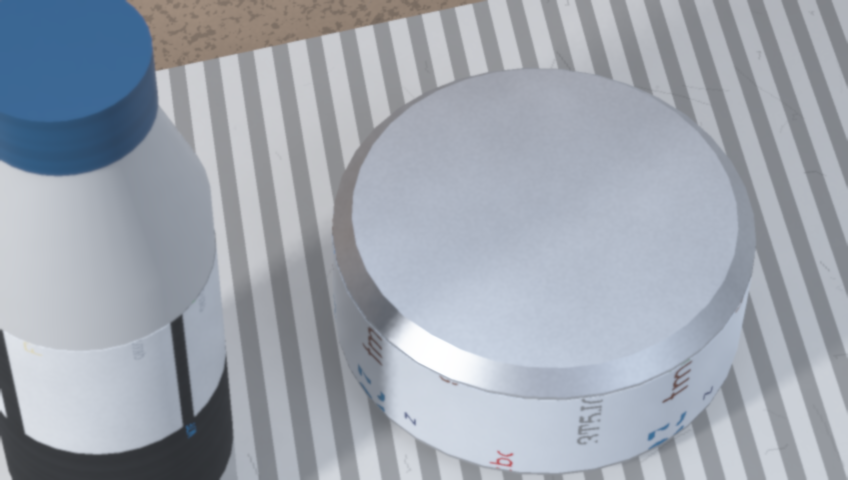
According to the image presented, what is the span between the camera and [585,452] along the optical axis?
459 mm

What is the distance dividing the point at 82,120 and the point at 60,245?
27 mm

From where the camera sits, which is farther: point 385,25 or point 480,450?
point 385,25

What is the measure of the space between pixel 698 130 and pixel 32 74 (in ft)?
0.54

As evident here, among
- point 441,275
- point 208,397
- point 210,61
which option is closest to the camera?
point 208,397

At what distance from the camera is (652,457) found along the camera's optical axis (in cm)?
47.1

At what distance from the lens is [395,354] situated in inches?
17.80

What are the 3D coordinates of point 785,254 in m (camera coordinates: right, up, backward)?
(0.078, -0.003, -0.504)

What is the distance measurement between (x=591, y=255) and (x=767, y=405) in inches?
2.08

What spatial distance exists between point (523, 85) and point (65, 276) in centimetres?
13.7

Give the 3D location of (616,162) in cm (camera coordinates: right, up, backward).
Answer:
(3.9, 1.6, -47.4)

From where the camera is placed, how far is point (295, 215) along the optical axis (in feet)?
1.67

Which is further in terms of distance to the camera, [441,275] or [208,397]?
[441,275]

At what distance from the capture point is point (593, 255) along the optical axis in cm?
45.9

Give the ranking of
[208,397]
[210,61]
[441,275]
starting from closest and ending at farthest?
1. [208,397]
2. [441,275]
3. [210,61]

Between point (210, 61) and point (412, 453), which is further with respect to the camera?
point (210, 61)

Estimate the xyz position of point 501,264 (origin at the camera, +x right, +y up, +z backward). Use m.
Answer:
(0.015, -0.005, -0.457)

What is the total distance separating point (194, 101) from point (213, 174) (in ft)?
0.07

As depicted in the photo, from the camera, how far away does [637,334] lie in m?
0.45

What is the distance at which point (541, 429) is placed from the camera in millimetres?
451

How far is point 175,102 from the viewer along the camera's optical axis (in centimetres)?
53.0

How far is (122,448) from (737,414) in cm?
13.2

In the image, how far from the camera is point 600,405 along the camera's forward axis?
1.464 ft
